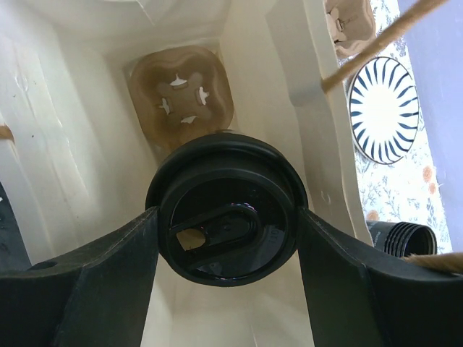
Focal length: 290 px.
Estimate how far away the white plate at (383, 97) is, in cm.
55.5
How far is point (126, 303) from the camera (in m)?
0.096
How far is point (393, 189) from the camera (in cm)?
58.7
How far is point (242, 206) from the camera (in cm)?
13.8
